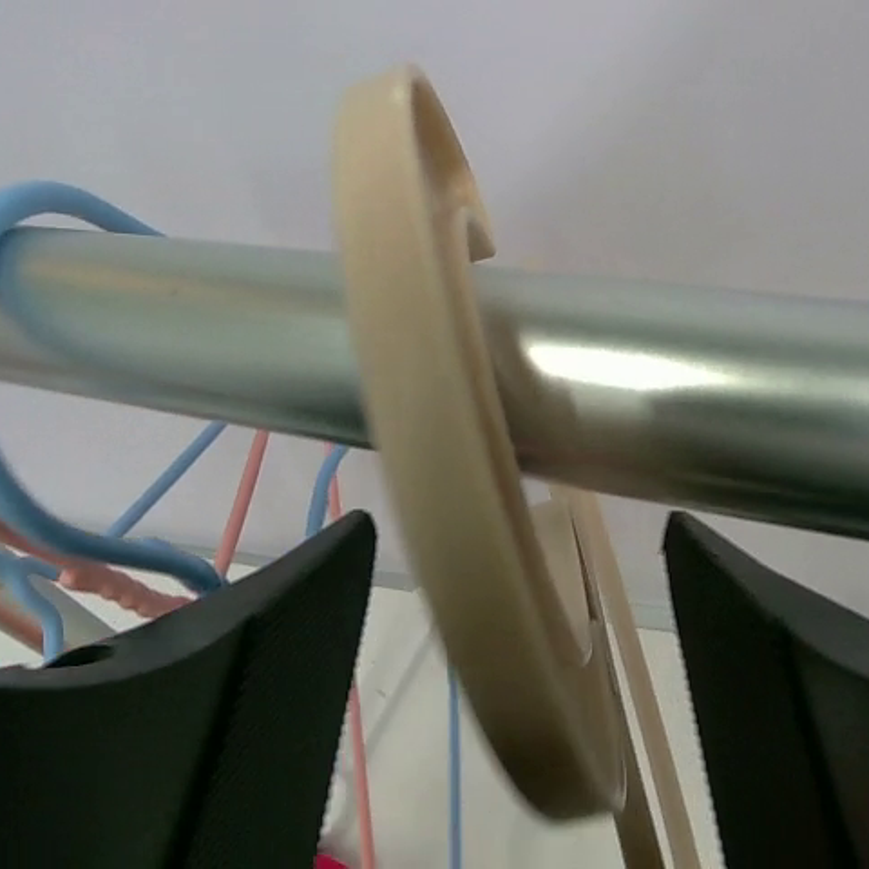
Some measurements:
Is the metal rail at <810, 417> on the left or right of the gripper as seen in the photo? right
